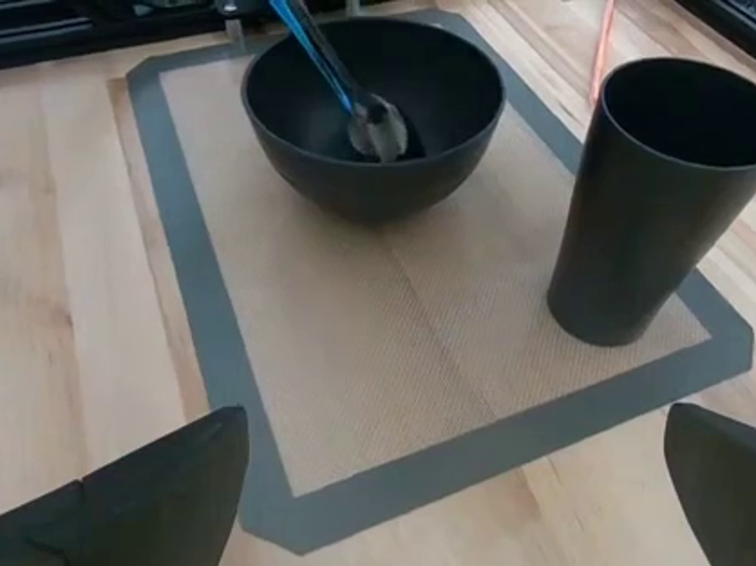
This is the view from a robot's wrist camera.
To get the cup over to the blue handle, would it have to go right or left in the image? left
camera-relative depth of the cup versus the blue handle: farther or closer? closer
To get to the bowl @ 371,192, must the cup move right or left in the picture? left
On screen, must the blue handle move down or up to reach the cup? down
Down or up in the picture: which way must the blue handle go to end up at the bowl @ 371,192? down
